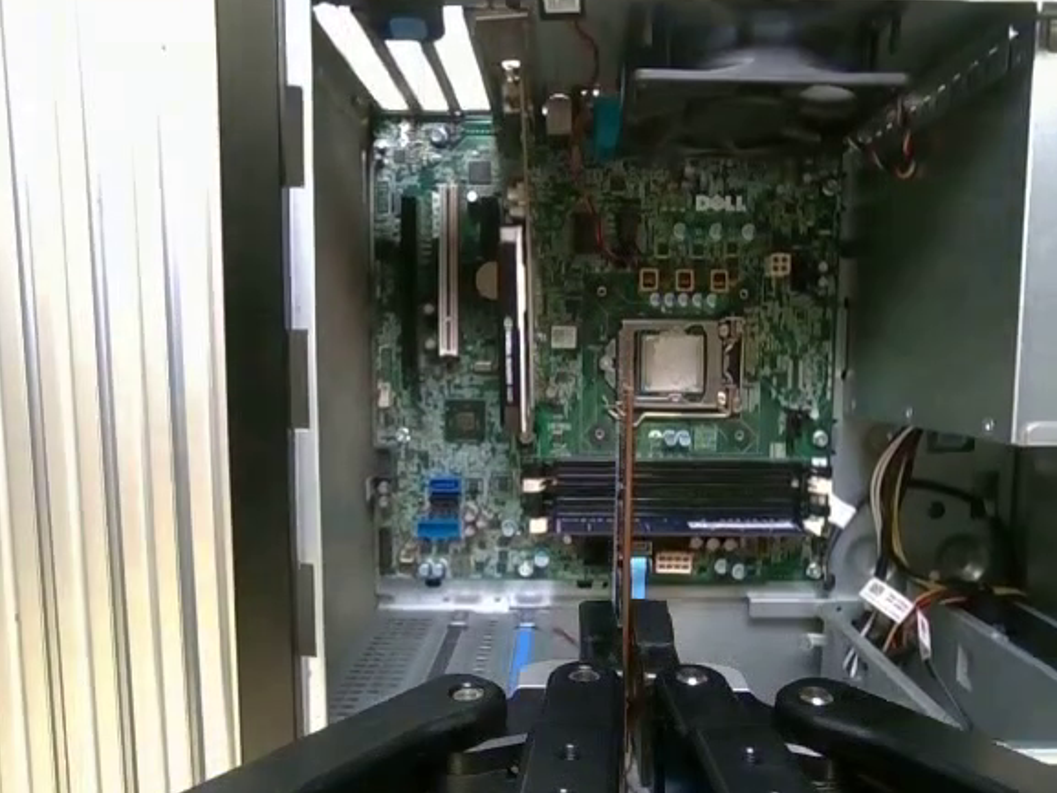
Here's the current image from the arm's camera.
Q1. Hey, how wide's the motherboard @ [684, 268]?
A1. approx. 24.3 centimeters

